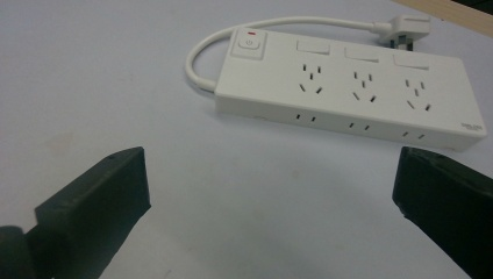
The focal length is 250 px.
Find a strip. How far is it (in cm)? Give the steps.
Position in the image: (350, 87)
Opposite edges: (196, 47), (470, 87)
Size in the image = sqrt((470 - 196)^2 + (87 - 47)^2) = 277 px
Physical size: about 24.8 cm
Distance = focal length * physical size / size in the image = 250 * 24.8 / 277 = 22.4 cm
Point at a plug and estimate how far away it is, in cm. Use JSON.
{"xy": [408, 26], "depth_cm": 23.9}
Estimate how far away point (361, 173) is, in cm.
19.8
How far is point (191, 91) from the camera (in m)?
0.232
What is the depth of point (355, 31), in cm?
28.2
